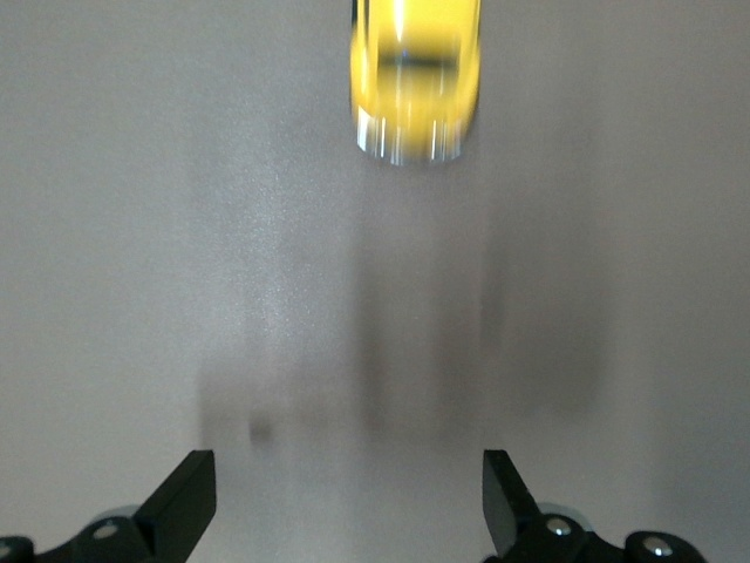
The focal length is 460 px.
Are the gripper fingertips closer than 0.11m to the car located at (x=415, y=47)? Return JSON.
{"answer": false}
